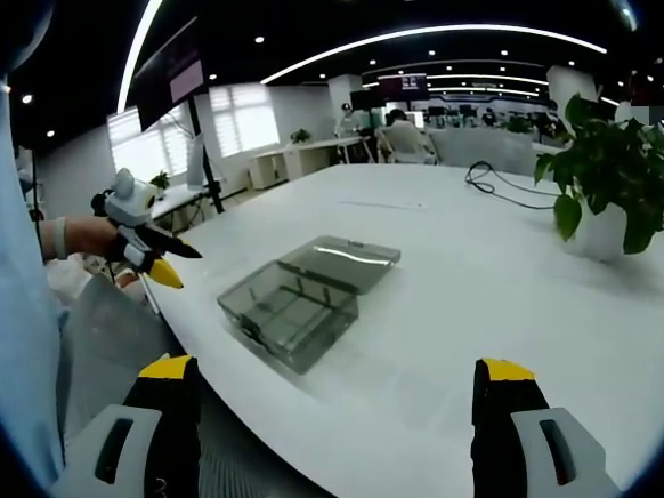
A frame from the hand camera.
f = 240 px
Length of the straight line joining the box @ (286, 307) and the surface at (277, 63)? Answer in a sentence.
The direct distance between the box @ (286, 307) and the surface at (277, 63) works out to 5.487 meters.
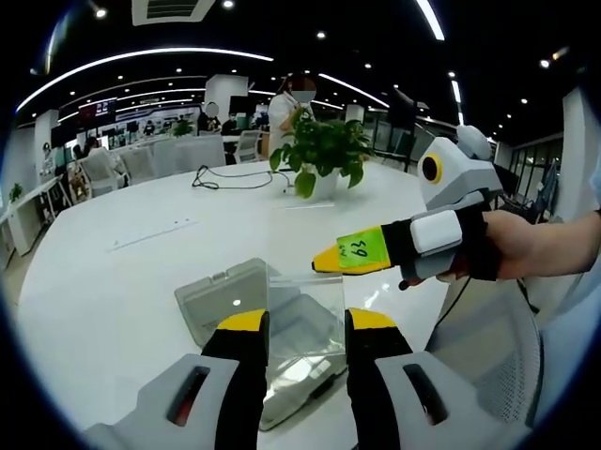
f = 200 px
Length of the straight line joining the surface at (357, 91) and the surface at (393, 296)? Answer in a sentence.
The direct distance between the surface at (357, 91) and the surface at (393, 296) works out to 5.656 meters.
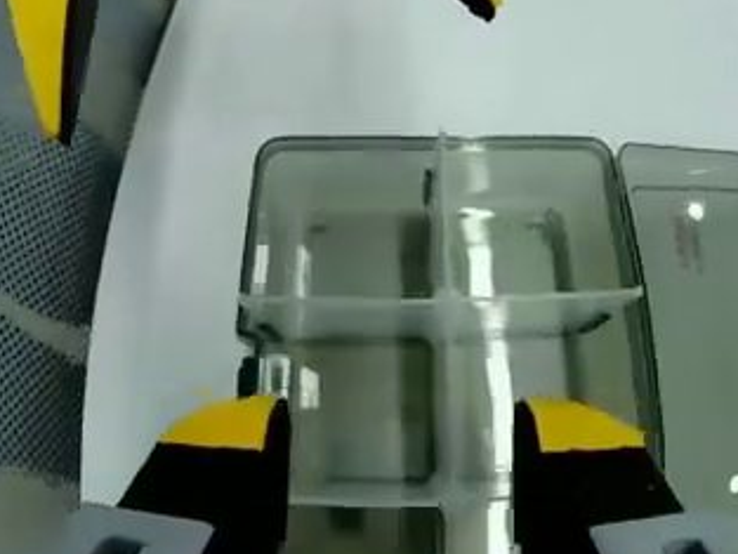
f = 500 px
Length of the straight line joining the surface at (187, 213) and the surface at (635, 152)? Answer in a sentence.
The direct distance between the surface at (187, 213) and the surface at (635, 152) works out to 0.174 meters.
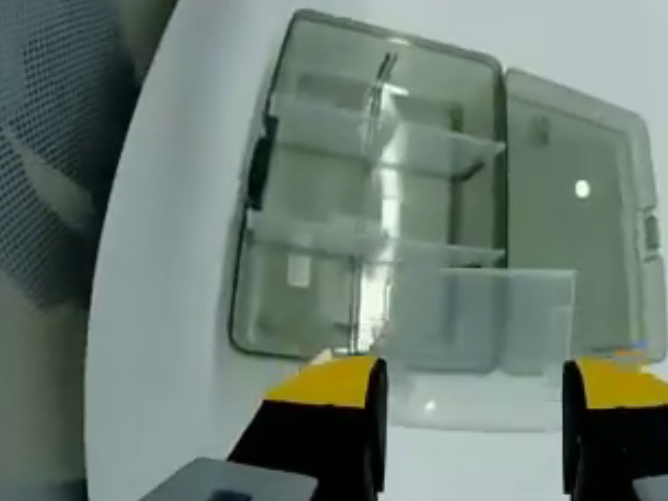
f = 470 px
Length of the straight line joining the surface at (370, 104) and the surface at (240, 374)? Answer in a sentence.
The direct distance between the surface at (370, 104) and the surface at (240, 374) works out to 0.161 meters.
